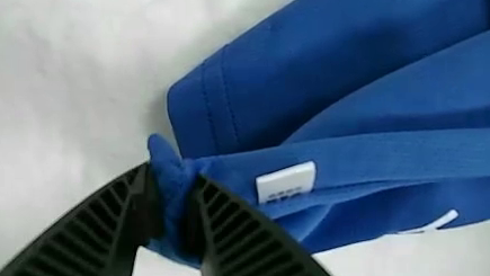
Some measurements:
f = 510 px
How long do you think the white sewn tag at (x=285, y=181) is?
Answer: 0.017 m
